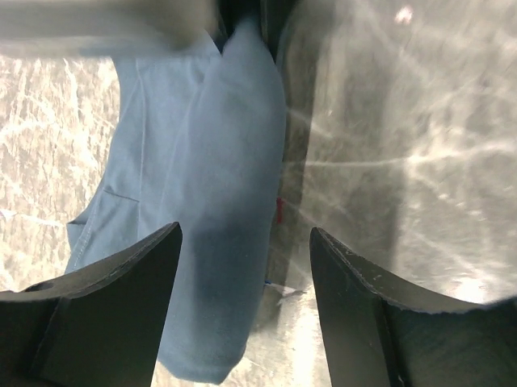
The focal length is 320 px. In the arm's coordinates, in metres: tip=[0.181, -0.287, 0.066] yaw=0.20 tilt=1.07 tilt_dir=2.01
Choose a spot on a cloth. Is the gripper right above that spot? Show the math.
Cloth: pixel (195, 160)
Going straight down, the gripper lands at: (259, 233)
Gap right in the picture ~ -0.031 m
Gap up in the picture ~ 0.038 m
Picture right, in the arm's axes = (cos(yaw), sin(yaw)) = (cos(0.20), sin(0.20)) = (0.980, 0.199)
Picture up, in the arm's axes = (-sin(yaw), cos(yaw)) = (-0.199, 0.980)
Move = gap right * picture right + gap up * picture up = -0.031 * (0.980, 0.199) + 0.038 * (-0.199, 0.980) = (-0.038, 0.031) m
Goal = tip + move = (0.181, -0.287) + (-0.038, 0.031) = (0.143, -0.256) m
Length of the move = sqrt((-0.038)**2 + 0.031**2) = 0.049 m
Lined up (within 0.02 m)? 0.049 >= 0.02, so no
